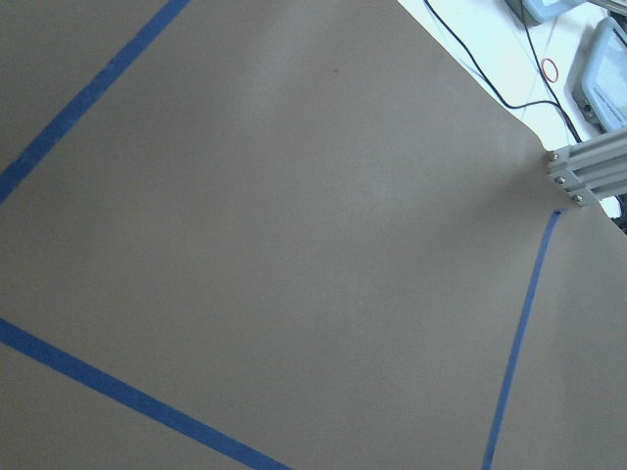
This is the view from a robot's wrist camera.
The camera sees pixel (x=115, y=422) at a depth of 253 millimeters.
The distance of pixel (x=288, y=146) from pixel (x=560, y=375) is about 337 millimeters.
The vector from pixel (x=115, y=422) to pixel (x=579, y=309) has a length of 445 millimeters.
